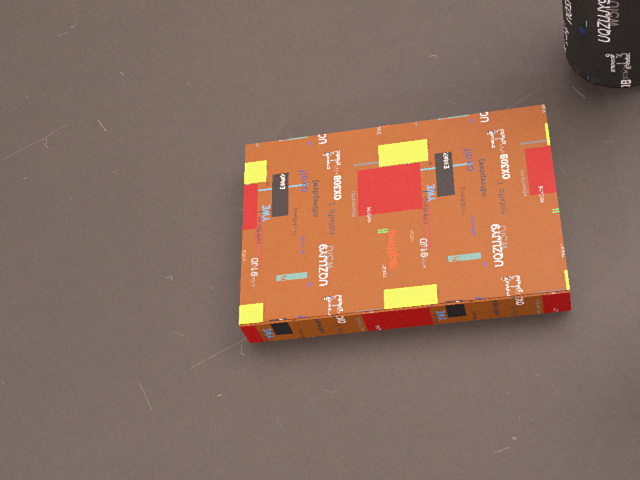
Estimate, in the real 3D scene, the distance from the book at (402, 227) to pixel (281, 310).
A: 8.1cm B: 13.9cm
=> A: 8.1cm
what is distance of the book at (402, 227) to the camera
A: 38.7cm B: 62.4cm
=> B: 62.4cm
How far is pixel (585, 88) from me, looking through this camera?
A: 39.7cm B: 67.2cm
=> B: 67.2cm
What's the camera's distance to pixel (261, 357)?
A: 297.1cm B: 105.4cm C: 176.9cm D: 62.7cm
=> D: 62.7cm
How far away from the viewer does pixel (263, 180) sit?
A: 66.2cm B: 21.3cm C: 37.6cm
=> A: 66.2cm
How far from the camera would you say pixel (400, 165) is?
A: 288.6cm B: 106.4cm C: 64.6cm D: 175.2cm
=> C: 64.6cm
